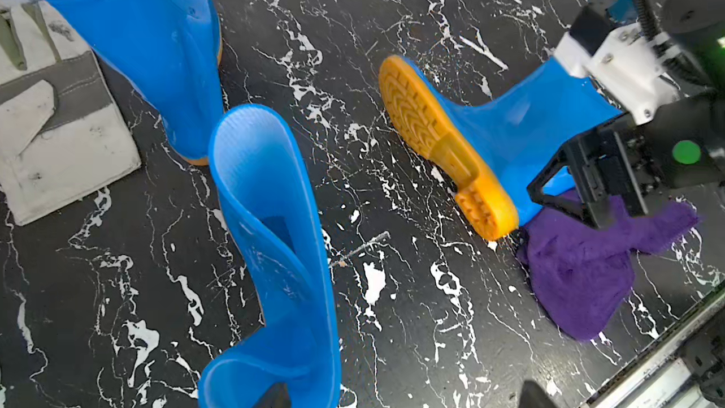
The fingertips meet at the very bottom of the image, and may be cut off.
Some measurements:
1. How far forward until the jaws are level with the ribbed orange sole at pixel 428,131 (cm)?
34.0 cm more.
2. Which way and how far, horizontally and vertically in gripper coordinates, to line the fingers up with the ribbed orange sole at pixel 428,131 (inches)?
Go 0.9 in to the right and 1.9 in down.
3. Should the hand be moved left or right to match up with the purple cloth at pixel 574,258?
Right, judging by the image.
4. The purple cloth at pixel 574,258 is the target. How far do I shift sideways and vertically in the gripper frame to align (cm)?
To center the purple cloth at pixel 574,258 on the tool axis, the gripper moves 19.1 cm to the right and 17.3 cm down.
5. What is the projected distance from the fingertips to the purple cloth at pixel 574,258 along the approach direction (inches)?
Looks like 11.4 in.
